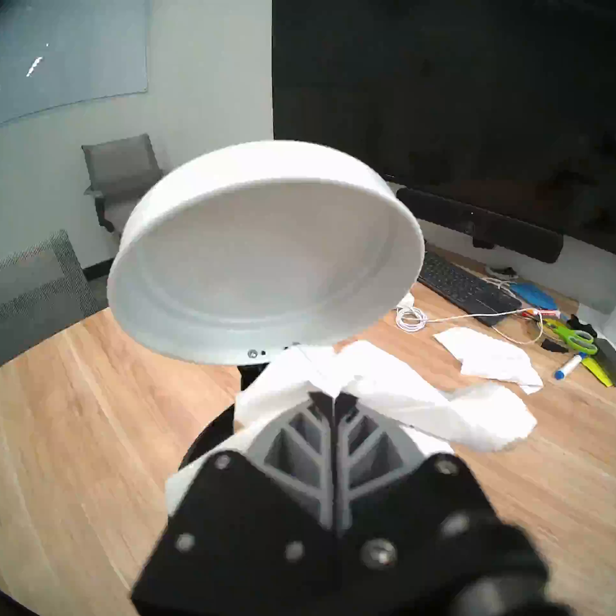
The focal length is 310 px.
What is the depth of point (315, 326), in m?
0.257
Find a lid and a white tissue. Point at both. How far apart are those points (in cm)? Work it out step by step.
Lid: pixel (264, 246), depth ~ 19.4 cm
White tissue: pixel (484, 357), depth ~ 59.4 cm
Offset in the image plane ~ 35.7 cm
Depth offset = 59.4 - 19.4 = 40.0 cm
Straight-line distance = sqrt(offset in the image plane**2 + depth offset**2) = sqrt(35.7**2 + 40.0**2) = 53.6 cm
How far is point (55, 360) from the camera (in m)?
0.536
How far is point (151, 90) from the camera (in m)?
1.777
